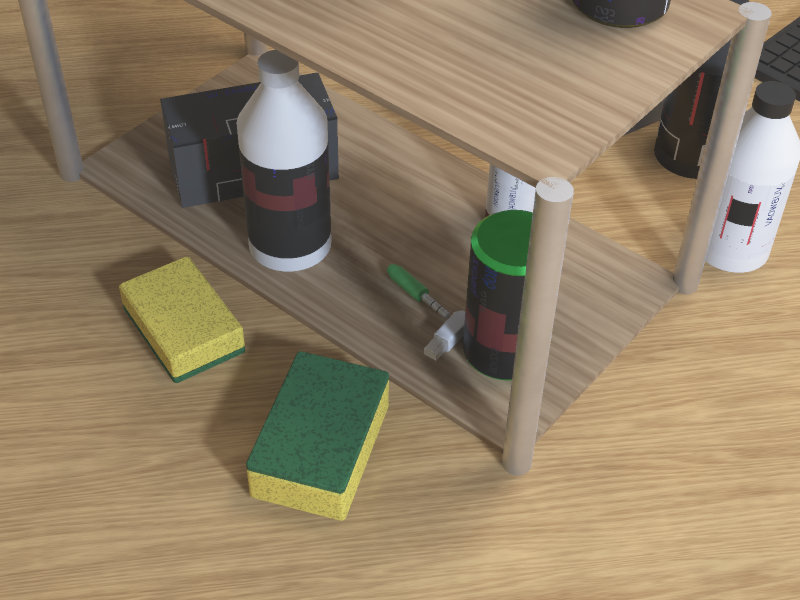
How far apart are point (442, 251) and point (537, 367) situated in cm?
25.4

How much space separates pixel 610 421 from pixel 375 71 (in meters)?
0.33

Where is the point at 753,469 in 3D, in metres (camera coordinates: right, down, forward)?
(0.256, 0.123, 0.919)

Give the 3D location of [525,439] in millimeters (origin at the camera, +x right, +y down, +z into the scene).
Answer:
(87, 97, 882)

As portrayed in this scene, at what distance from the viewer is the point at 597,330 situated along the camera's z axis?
1001 mm

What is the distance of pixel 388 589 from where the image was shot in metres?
0.85

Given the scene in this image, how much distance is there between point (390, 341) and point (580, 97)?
0.933ft

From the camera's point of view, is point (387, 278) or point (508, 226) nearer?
point (508, 226)

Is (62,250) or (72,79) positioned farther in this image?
(72,79)

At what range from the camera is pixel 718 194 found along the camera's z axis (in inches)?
37.79

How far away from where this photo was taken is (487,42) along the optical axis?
2.702 feet

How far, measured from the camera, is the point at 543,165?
741mm

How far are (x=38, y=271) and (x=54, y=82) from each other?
15.6 centimetres

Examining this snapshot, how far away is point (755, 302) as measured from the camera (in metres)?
1.03

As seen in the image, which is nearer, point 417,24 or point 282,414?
point 417,24

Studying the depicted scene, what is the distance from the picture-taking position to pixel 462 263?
105.0 centimetres

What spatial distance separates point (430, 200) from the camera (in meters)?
1.10
